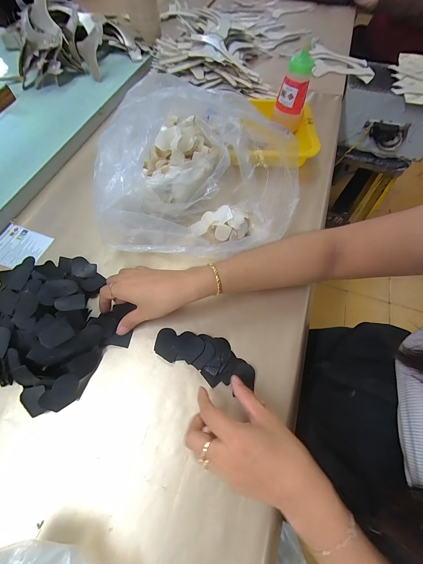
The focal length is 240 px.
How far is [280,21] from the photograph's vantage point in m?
0.83

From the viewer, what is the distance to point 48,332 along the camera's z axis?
29.5cm

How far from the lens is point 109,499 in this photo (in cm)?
27.0

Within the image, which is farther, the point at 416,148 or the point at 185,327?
the point at 416,148

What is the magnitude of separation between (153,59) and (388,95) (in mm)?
637

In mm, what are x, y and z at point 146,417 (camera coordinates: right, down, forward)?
(-80, 167, 302)

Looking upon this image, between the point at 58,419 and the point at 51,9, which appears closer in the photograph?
the point at 58,419

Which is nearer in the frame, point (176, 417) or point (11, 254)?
point (176, 417)

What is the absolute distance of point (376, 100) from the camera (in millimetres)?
684

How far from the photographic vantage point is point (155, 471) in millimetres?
280

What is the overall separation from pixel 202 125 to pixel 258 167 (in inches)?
5.16

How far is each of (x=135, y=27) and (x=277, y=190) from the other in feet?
2.29

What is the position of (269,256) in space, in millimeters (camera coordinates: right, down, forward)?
(75, -33, 314)

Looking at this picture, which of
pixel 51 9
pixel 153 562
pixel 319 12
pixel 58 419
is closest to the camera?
pixel 153 562

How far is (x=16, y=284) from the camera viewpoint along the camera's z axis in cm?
32.4

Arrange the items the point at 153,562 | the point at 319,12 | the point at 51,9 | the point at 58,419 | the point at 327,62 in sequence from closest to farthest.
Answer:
the point at 153,562 < the point at 58,419 < the point at 51,9 < the point at 327,62 < the point at 319,12

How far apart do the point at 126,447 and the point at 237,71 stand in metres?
0.79

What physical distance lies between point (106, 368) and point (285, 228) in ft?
1.11

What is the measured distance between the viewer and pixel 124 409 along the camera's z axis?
30.7 cm

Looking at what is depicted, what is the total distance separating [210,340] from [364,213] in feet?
3.01

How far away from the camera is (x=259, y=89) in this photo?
0.63 m

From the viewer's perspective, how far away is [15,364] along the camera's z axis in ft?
0.93

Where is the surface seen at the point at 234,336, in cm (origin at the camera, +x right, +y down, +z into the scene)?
(3.4, 7.9, 35.4)
